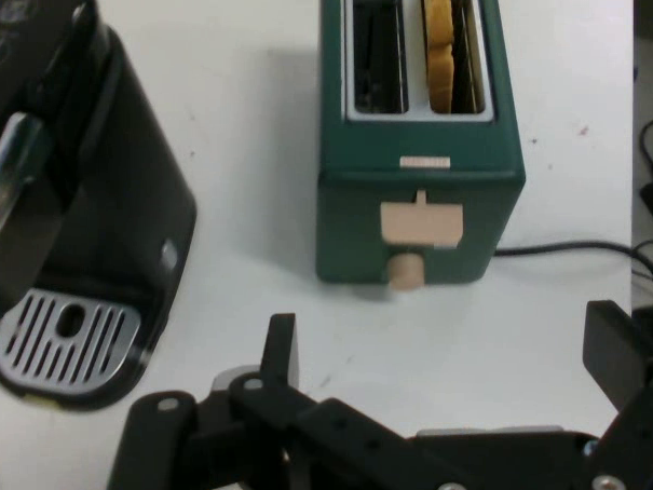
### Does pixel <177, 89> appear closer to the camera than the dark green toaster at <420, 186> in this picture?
Nope.

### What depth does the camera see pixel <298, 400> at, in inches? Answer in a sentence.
In camera coordinates, pixel <298, 400> has a depth of 5.0 in.

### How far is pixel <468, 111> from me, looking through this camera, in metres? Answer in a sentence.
Pixel <468, 111> appears at a camera distance of 0.440 m.

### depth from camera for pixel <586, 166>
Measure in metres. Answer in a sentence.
From the lens, pixel <586, 166> is about 0.580 m away.

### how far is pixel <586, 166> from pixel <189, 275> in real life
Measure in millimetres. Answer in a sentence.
The distance of pixel <189, 275> from pixel <586, 166> is about 357 mm.

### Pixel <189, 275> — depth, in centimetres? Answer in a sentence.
Pixel <189, 275> has a depth from the camera of 52.7 cm.

